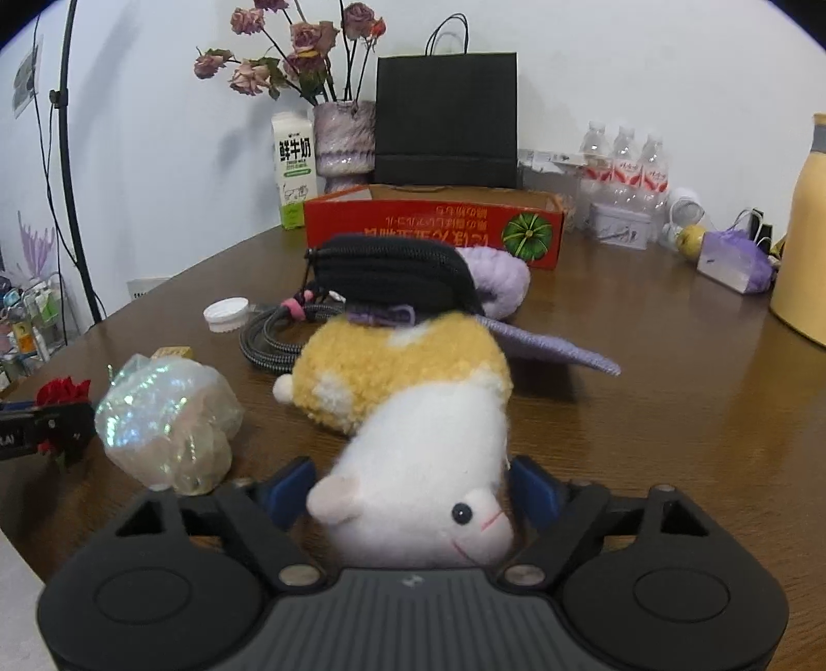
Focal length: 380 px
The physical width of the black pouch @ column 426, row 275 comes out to 30mm.
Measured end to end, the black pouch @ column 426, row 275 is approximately 70mm.
